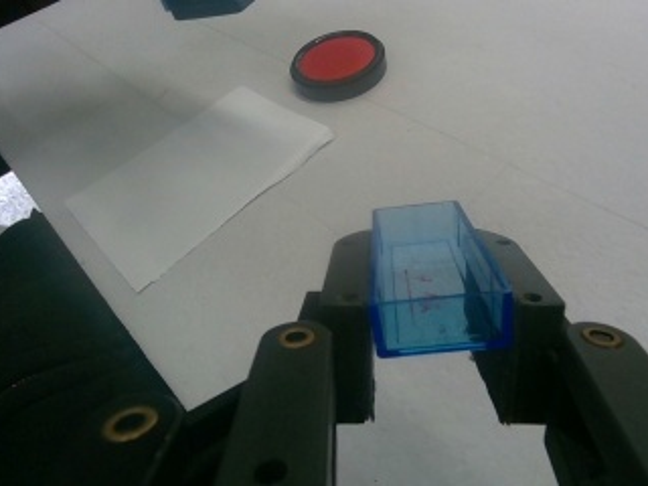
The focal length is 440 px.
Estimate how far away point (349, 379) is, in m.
0.078
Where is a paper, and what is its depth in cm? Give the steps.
Location: (150, 209)
Edges: (102, 247), (279, 108)
Size in pixels = √((279 - 102)² + (247 - 108)²) = 225 px
True size ≈ 14.3 cm
Distance from the camera = focal length × true size / size in pixels = 440 × 14.3 / 225 = 28.0 cm
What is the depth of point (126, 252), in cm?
25.3
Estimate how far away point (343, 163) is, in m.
0.267
